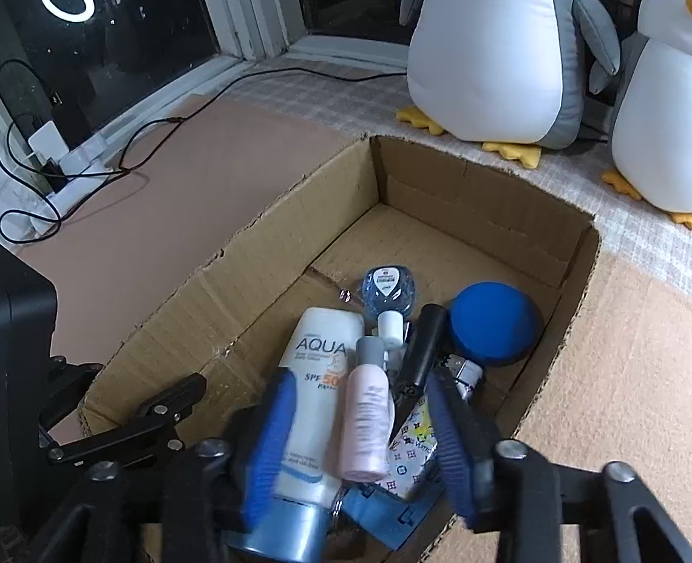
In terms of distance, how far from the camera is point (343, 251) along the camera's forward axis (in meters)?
0.264

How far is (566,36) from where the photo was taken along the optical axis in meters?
0.218

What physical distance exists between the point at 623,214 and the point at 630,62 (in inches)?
5.28

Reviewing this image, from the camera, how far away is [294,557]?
0.127m

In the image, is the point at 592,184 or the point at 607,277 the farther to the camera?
the point at 592,184

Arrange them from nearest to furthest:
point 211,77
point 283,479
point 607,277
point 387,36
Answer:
point 283,479, point 607,277, point 387,36, point 211,77

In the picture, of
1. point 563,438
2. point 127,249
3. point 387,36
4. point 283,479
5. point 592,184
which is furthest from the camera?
point 387,36

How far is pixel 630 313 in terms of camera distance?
20.3 centimetres

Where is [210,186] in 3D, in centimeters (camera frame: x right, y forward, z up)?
(-13.6, 35.1, 9.4)

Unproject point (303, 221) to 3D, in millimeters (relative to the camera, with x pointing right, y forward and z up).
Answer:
(-28, 241, 39)

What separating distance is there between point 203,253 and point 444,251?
19.2 cm

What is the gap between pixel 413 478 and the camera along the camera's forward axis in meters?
0.155

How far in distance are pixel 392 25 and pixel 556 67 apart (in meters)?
0.304

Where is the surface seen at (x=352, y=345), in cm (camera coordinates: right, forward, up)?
(0.3, 20.1, -3.5)

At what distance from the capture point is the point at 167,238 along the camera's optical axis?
317 millimetres

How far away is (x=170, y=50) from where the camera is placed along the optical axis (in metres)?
0.488

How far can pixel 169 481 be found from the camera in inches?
2.52

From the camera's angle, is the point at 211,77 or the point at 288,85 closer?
the point at 288,85

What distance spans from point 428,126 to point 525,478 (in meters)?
0.350

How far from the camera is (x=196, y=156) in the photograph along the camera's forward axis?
1.289ft

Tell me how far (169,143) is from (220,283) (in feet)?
1.079

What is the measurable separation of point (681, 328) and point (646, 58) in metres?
0.210

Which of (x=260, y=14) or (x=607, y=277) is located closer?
(x=607, y=277)
